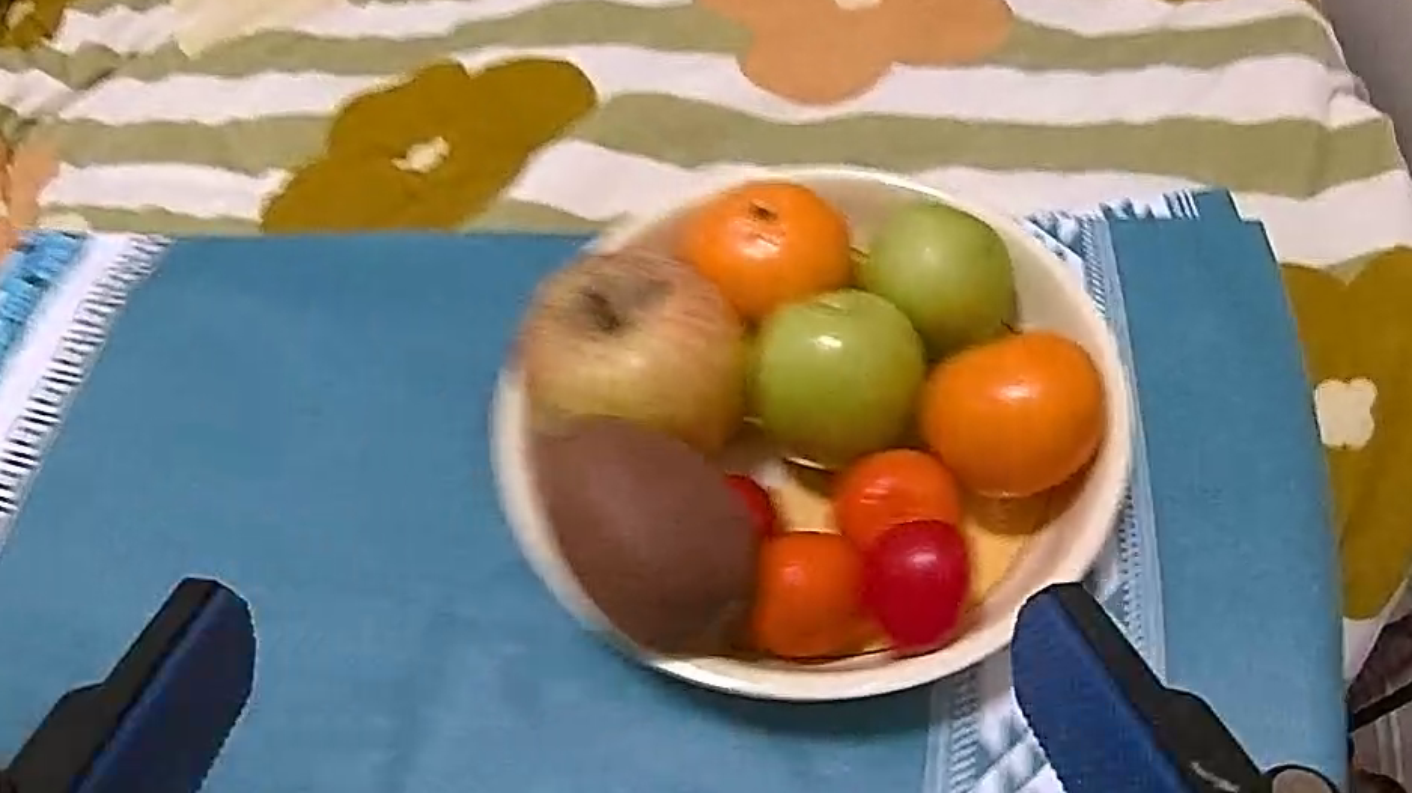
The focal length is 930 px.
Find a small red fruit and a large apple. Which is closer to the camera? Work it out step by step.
Small red fruit: pixel (919, 580), depth ≈ 22.4 cm
Large apple: pixel (632, 346), depth ≈ 26.4 cm
Comparison: 22.4 < 26.4
Answer: small red fruit
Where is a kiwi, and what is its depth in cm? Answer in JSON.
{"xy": [648, 534], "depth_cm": 23.0}
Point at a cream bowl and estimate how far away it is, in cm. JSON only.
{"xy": [1102, 346], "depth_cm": 27.1}
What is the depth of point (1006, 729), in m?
0.23
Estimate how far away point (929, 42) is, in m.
0.74
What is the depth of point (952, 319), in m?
0.28
